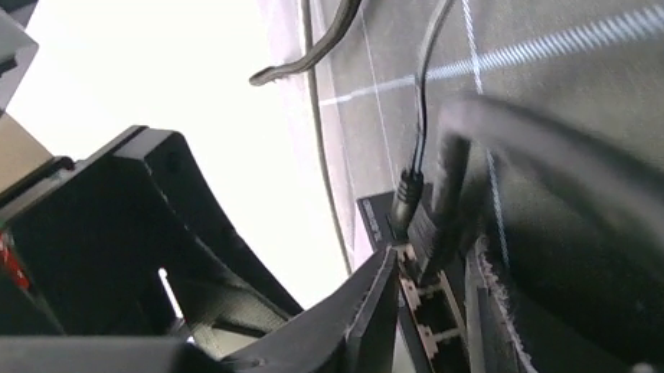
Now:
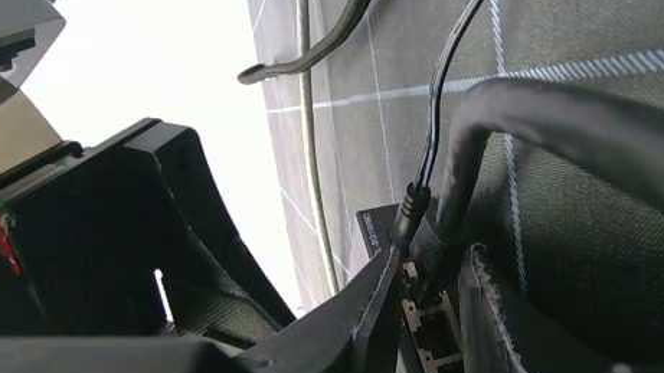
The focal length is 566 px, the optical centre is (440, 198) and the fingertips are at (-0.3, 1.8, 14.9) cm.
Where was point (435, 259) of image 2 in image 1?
[432, 243]
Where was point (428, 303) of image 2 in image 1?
[427, 282]
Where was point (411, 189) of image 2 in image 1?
[405, 175]
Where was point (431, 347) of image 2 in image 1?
[430, 323]
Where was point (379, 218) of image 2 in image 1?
[378, 204]
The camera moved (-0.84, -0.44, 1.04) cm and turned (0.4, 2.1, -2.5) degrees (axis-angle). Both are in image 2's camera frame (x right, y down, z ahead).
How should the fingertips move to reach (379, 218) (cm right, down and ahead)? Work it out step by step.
Match in image 1: (378, 204)
Lens distortion: small
Corrected for the turn = (378, 204) rotated by (-0.4, -2.1, 2.5) degrees = (357, 205)
Disparity in x = 357 − 379 = -22 px
Pixels from centre = 357 − 440 = -83 px
Depth = (focal length × move right − pixels from centre × move ahead) / disparity = (566 × (-0.84) − (-83) × 1.04) / (-22) = (-475.44 − (-86.32)) / (-22) = -389.12 / (-22) = 17.7 cm
Right of the camera = (x − centre x) × depth / focal length = (379 − 440) × 17.7 / 566 = -1.9 cm
Down from the camera = (y − centre y) × depth / focal length = (218 − 198) × 17.7 / 566 = 0.6 cm
From the fingertips = (right, down, depth) − fingertips = (-1.9, 0.6, 17.7) − (-0.3, 1.8, 14.9) = (-1.6, -1.2, 2.8) cm
Between the fingers? no
